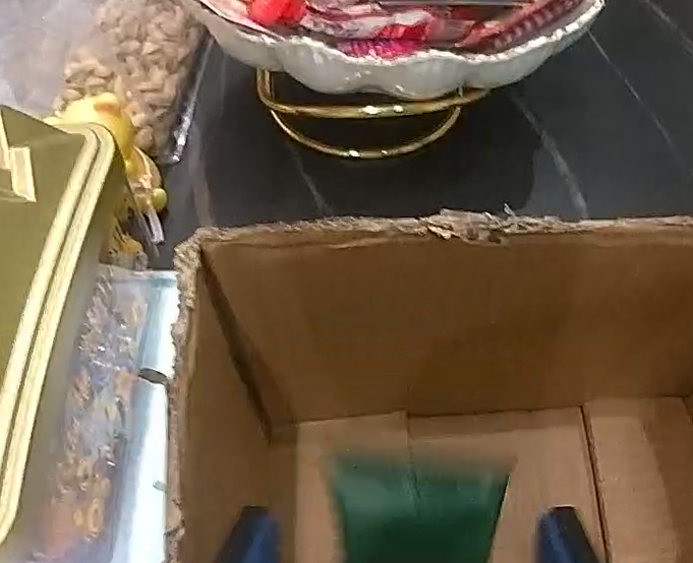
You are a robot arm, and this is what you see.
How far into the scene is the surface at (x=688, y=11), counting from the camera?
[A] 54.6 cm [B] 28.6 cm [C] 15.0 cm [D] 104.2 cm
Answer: [A]
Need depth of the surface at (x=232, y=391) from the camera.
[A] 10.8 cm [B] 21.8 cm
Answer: [B]
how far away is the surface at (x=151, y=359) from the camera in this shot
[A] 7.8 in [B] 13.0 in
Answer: [B]
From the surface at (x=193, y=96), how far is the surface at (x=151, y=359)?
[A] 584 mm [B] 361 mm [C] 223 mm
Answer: [C]
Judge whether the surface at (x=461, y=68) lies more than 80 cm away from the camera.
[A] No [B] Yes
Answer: [A]
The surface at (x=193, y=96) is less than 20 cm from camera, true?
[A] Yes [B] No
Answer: [B]
